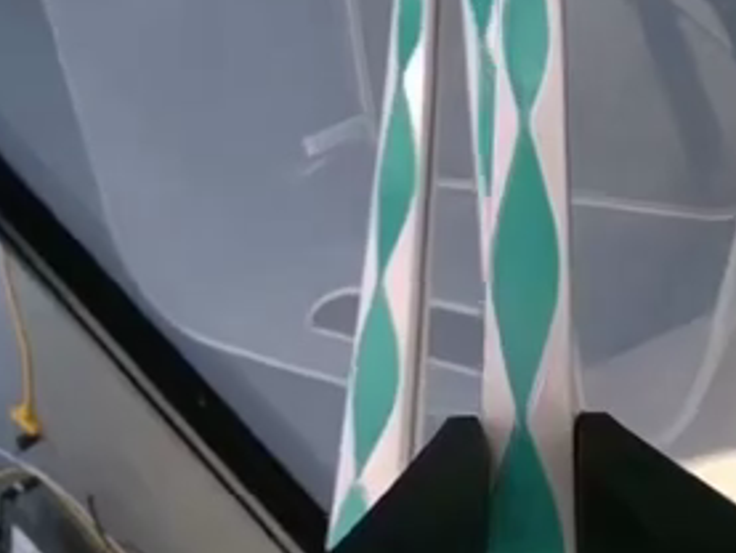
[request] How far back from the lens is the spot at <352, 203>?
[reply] Depth: 0.23 meters.
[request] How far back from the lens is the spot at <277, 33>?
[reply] Depth: 0.22 meters.
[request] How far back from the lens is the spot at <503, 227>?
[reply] Depth: 0.10 meters.
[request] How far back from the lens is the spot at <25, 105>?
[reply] Depth: 0.36 meters.
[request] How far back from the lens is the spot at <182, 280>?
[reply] Depth: 0.20 meters.
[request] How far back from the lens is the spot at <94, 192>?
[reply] Depth: 0.36 meters.
